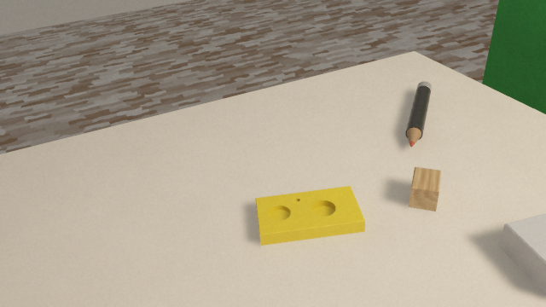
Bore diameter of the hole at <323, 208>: 2.2 cm
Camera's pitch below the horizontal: 34°
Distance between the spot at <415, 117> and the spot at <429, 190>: 14.1 cm
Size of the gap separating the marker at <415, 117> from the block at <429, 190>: 5.8 cm
